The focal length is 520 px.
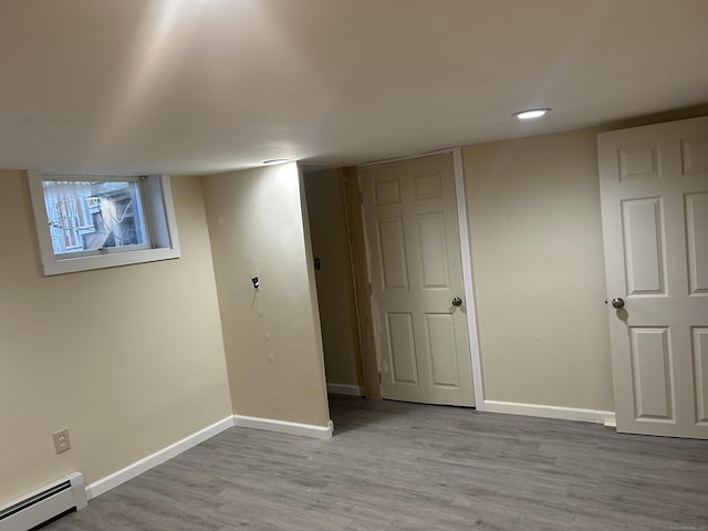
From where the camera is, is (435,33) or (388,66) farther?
(388,66)

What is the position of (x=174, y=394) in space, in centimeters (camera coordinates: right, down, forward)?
(-126, 91, 367)

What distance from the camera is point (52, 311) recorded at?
3000 millimetres

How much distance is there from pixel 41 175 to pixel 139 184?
0.76 m

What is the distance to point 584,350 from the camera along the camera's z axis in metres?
3.46

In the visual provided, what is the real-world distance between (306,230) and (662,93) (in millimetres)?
2184

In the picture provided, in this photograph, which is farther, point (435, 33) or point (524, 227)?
point (524, 227)

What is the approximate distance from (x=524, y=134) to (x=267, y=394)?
258cm

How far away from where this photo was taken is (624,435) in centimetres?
326

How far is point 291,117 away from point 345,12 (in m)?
1.03

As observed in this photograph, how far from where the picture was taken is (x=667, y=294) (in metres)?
3.06

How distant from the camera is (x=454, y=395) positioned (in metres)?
4.02

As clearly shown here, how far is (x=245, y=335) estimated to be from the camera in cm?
395

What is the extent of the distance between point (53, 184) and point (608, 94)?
306 cm

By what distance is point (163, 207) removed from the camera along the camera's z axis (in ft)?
12.0

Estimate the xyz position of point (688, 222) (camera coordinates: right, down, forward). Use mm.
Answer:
(1908, -243, 2979)

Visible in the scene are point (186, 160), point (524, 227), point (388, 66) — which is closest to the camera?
point (388, 66)

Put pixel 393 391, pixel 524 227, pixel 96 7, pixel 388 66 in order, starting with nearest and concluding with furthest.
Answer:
pixel 96 7 → pixel 388 66 → pixel 524 227 → pixel 393 391

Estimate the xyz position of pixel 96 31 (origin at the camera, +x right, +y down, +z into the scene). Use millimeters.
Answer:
(-543, -494, 1103)

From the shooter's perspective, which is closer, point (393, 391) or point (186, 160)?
point (186, 160)

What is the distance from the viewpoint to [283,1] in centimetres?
106

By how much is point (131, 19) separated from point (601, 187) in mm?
2874

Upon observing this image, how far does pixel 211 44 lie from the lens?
1.24m
